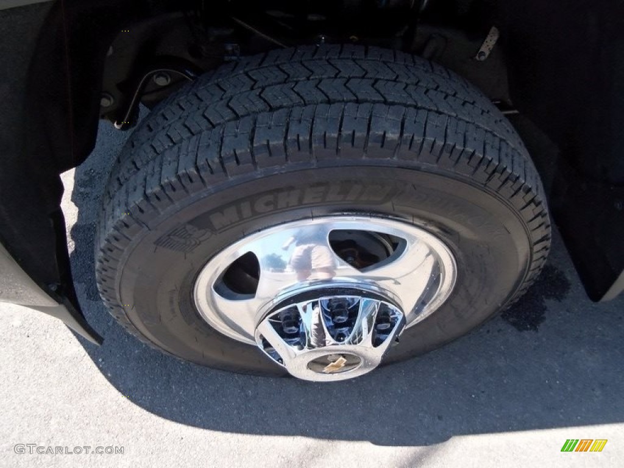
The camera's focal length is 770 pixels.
Measured along its longest side, the wheel center cap is about 0.3 meters.
Comparing the wheel center cap and the tire, the more distant object is the wheel center cap.
